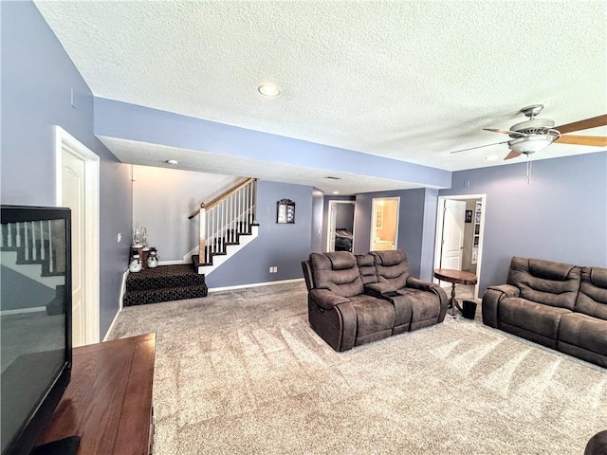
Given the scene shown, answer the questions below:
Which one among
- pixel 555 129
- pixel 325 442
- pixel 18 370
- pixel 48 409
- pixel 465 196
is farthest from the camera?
pixel 465 196

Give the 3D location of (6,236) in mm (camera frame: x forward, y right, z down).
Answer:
(656, -797, 24)

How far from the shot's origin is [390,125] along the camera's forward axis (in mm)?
2697

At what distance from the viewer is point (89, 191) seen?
2.31m

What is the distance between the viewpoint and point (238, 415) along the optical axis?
1840mm

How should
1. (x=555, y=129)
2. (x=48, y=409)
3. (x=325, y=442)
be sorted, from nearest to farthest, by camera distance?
(x=48, y=409) → (x=325, y=442) → (x=555, y=129)

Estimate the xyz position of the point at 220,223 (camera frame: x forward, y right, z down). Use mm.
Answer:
(5199, -1762, -91)

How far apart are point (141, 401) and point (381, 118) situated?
2.81 meters

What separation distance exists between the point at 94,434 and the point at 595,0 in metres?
2.79

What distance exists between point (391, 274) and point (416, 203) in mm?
2315

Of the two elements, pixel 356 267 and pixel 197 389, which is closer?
pixel 197 389

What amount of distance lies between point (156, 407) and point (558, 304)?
4.61 m

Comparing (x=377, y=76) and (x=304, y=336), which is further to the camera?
(x=304, y=336)

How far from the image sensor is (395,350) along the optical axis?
9.21 feet

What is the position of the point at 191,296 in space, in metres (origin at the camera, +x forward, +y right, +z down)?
(4.31, -1.98, 1.21)

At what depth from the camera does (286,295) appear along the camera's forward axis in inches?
185

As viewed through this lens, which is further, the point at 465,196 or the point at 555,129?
the point at 465,196

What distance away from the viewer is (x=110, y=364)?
1.25 m

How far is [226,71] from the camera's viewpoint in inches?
70.4

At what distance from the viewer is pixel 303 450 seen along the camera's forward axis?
1.58 metres

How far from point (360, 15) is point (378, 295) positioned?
2.93 m

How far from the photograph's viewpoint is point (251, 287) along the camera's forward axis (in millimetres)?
5117

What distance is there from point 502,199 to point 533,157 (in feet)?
2.59
